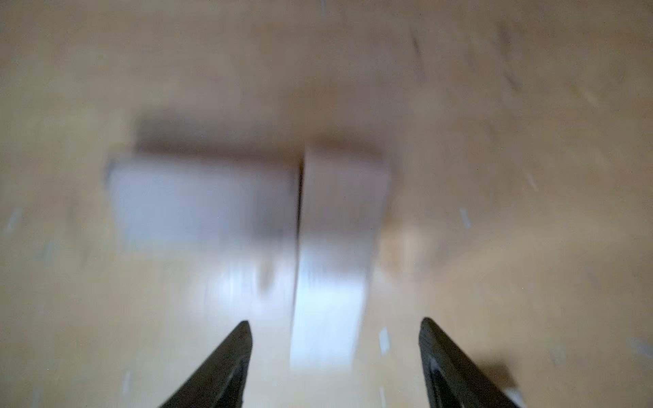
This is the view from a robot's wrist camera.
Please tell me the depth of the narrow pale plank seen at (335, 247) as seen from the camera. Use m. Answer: About 0.087 m.
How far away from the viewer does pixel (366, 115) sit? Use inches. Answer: Around 3.2 in.
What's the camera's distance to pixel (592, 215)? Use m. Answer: 0.105 m.
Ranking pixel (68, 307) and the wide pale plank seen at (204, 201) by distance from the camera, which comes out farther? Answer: Pixel (68, 307) sits farther back.
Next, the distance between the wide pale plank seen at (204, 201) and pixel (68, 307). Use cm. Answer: Looks like 9.0 cm.
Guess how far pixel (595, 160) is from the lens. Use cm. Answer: Looks like 9.6 cm.
